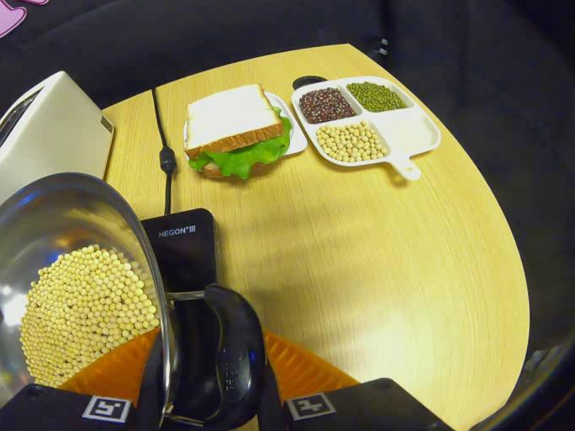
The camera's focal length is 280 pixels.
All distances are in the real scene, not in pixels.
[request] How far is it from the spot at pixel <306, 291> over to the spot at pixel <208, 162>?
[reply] 17.0cm
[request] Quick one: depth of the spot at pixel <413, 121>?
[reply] 26.6cm
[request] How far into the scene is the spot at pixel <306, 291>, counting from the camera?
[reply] 21.5cm
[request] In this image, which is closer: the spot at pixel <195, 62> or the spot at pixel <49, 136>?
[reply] the spot at pixel <49, 136>
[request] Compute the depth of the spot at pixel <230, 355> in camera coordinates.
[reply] 9.2cm
